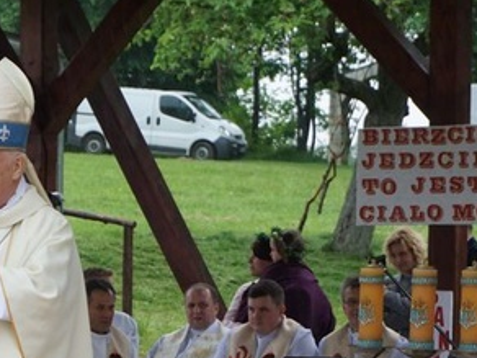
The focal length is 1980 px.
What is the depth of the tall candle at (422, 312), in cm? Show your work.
Endpoints: (425, 265), (421, 349)
Real span ≈ 30.8 cm
Span in the image = √((425 - 421)² + (349 - 265)²) = 84 px
Depth = focal length · real span / span in the image = 1980 · 30.8 / 84 = 726.0 cm
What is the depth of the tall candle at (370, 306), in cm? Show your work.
Endpoints: (371, 265), (370, 347)
Real span ≈ 30.8 cm
Span in the image = √((371 - 370)² + (347 - 265)²) = 82 px
Depth = focal length · real span / span in the image = 1980 · 30.8 / 82 = 743.7 cm
